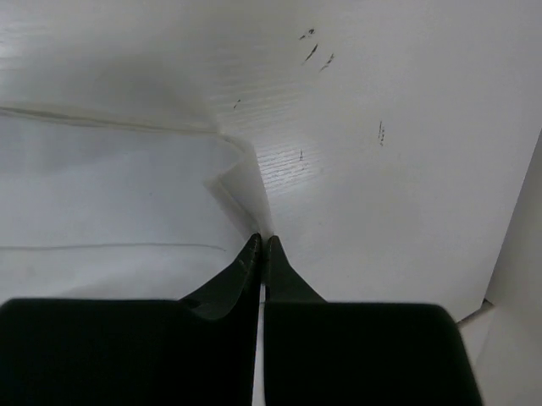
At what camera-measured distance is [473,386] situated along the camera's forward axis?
0.030 metres

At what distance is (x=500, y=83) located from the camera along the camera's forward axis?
29.6 centimetres

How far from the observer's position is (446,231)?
0.362 meters

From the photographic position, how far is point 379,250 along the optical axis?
320 mm

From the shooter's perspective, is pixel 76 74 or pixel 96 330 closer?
pixel 96 330

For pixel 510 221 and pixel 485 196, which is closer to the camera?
pixel 485 196

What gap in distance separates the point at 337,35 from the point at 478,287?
428 millimetres

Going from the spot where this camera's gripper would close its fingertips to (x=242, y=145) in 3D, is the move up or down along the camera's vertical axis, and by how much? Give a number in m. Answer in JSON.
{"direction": "up", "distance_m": 0.053}

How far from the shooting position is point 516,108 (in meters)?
0.325

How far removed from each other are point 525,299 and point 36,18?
59.6 cm

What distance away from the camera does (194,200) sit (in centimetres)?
20.3

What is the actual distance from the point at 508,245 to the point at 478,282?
0.065m

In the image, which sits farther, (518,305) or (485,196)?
(518,305)

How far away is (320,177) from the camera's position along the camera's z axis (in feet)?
0.807

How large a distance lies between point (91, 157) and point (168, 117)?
44 millimetres

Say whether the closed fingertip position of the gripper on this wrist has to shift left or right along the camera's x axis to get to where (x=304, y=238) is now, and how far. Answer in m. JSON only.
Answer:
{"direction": "right", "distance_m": 0.026}

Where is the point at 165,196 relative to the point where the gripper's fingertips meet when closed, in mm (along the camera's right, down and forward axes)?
(-61, -21, 47)

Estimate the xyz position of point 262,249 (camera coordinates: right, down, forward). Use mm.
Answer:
(-6, 19, 130)

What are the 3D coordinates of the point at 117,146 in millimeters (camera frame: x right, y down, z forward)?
(-84, -28, 173)

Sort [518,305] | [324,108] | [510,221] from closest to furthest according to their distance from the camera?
[324,108]
[510,221]
[518,305]

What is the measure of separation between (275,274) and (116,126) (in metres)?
0.123

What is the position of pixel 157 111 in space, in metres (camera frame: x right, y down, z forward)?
(-0.064, -0.047, 0.175)

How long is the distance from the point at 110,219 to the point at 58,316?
0.170 m

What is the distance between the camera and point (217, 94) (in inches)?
7.29

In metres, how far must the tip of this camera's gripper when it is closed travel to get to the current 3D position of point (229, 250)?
0.086

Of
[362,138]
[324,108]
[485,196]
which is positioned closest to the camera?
[324,108]

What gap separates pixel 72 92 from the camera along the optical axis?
15.4 cm
